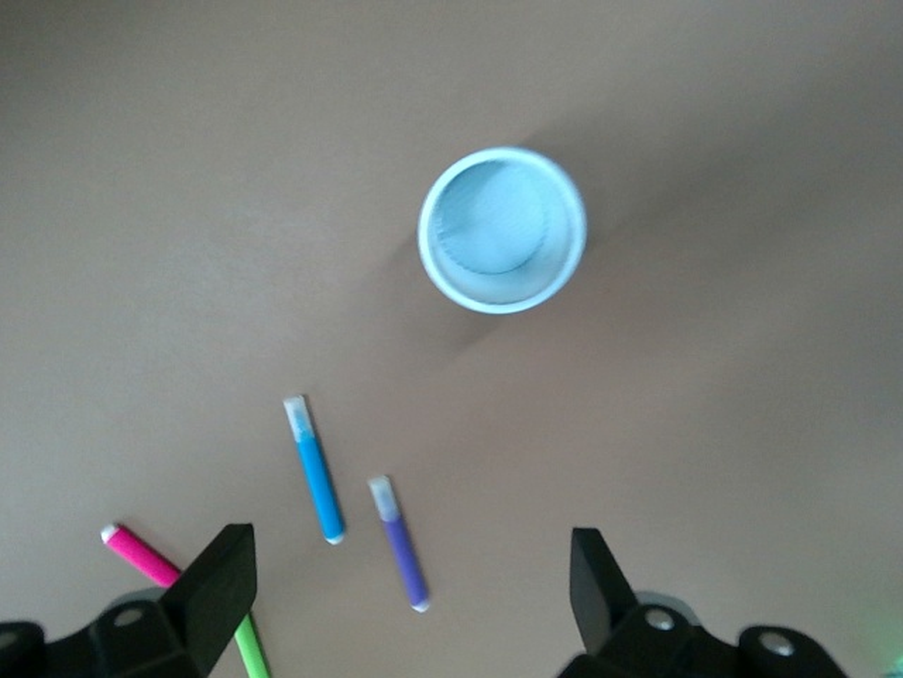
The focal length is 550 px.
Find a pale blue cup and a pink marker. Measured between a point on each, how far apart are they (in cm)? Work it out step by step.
Pale blue cup: at (502, 218), depth ~ 38.7 cm
Pink marker: at (120, 540), depth ~ 47.0 cm
Offset in the image plane ~ 41.6 cm
Depth offset = 47.0 - 38.7 = 8.3 cm
Straight-line distance = sqrt(offset in the image plane**2 + depth offset**2) = sqrt(41.6**2 + 8.3**2) = 42.4 cm
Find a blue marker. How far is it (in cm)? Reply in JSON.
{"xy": [297, 408], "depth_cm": 43.5}
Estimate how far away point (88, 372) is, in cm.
43.4
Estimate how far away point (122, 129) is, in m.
0.380
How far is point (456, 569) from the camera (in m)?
0.481
